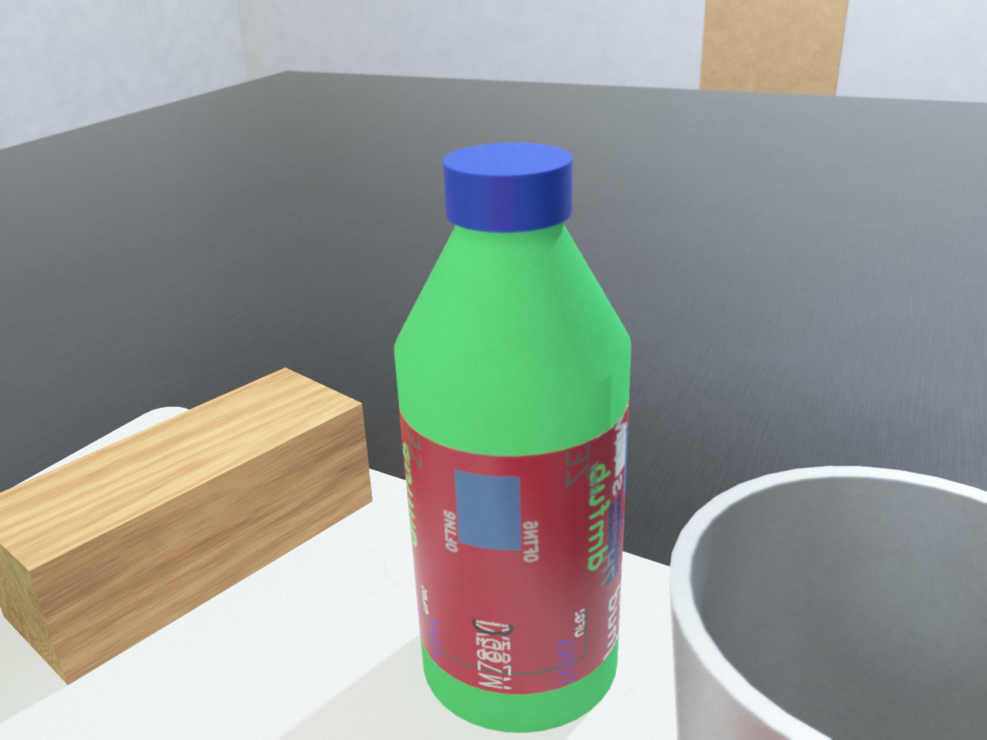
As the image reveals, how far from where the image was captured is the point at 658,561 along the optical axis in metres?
0.319

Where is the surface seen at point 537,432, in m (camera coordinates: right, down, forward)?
(0.010, 0.014, 0.209)

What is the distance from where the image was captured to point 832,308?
0.507 meters

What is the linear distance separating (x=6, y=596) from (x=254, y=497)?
0.268 ft

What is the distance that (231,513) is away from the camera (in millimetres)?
303

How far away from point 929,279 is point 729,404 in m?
0.210

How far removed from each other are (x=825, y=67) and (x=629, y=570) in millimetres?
2075

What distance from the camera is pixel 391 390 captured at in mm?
438

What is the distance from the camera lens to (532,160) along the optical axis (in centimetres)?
20.7

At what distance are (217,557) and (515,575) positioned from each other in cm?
12.5

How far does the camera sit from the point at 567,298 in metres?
0.209

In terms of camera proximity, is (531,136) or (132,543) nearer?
(132,543)

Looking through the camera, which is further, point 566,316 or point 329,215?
point 329,215

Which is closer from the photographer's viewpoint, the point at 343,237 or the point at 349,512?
the point at 349,512

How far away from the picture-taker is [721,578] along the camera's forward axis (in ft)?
0.529

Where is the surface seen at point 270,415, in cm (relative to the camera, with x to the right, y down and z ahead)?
(-8.1, 1.7, 32.9)

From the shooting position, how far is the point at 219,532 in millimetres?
302

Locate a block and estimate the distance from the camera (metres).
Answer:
[175,516], 0.287 metres
